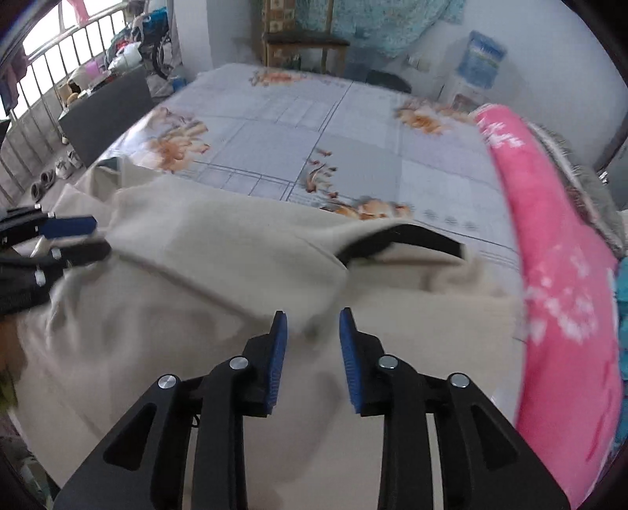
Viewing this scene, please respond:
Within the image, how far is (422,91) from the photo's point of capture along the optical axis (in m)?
1.277

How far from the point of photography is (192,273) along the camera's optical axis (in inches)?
5.26

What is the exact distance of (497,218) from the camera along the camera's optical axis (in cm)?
22.2

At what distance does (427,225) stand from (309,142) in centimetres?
16.2

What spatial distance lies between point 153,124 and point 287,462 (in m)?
0.435

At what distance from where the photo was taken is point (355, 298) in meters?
0.155

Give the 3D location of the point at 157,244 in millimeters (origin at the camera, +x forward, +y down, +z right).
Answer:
(138, -10, -103)

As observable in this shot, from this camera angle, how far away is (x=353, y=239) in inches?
5.99

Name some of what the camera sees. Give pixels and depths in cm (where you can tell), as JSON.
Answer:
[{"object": "water dispenser", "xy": [483, 59]}, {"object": "wooden chair", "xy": [306, 43]}, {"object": "dark board", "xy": [106, 114]}, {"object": "collar", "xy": [400, 235], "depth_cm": 16.1}, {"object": "pink blanket", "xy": [557, 275]}, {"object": "fabric", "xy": [196, 255], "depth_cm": 13.8}]

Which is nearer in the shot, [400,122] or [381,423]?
[381,423]

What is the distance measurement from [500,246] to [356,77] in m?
1.585

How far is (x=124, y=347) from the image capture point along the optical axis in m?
0.128

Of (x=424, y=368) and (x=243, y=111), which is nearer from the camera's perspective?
(x=424, y=368)

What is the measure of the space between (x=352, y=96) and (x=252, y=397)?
1.431ft

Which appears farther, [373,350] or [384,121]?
[384,121]

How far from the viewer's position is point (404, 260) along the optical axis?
0.168 m

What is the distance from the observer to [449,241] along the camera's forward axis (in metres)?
0.170

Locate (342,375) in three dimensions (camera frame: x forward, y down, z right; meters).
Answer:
(0.132, 0.069, 0.019)
